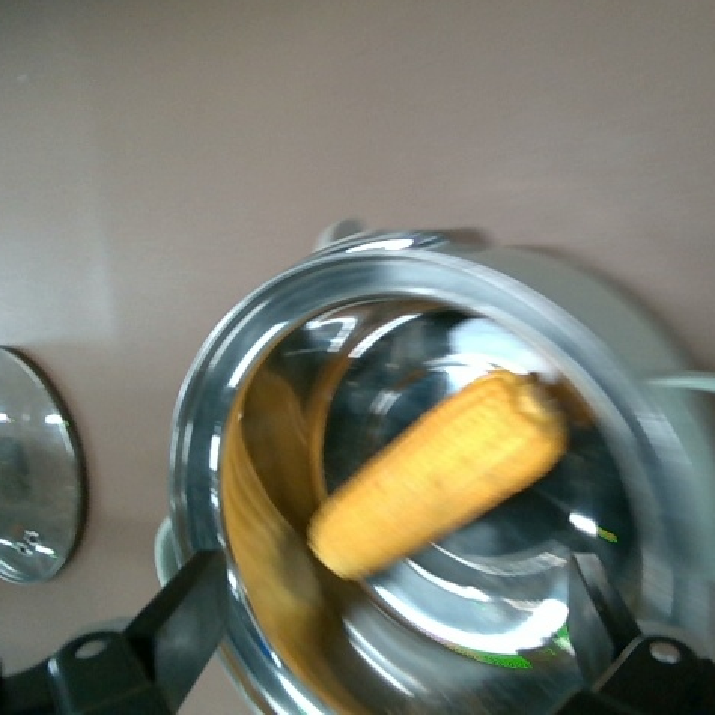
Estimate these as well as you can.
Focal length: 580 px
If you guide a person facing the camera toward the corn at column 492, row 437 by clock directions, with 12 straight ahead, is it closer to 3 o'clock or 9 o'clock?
9 o'clock
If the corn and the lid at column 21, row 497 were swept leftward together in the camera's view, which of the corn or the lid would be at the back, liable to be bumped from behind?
the corn
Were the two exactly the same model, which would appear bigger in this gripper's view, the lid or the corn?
the corn
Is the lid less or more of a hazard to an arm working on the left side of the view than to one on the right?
more
